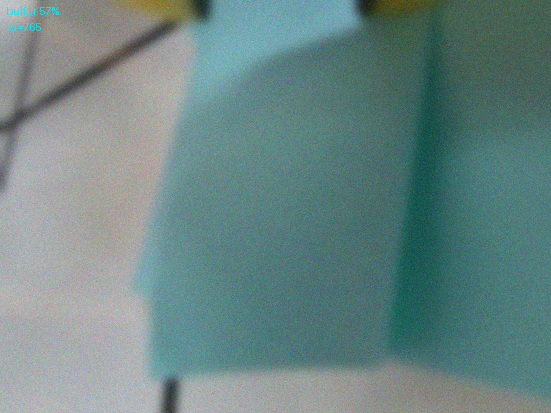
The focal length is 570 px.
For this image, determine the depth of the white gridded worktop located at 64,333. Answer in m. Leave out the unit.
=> 0.131
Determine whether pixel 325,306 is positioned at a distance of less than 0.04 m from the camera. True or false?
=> false
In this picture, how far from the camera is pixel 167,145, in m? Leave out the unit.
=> 0.122
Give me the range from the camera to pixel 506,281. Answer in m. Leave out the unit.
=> 0.065
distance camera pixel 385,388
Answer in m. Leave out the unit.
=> 0.072
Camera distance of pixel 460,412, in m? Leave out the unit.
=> 0.064
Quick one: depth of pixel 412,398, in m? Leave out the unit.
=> 0.069
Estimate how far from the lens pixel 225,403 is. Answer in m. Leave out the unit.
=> 0.090
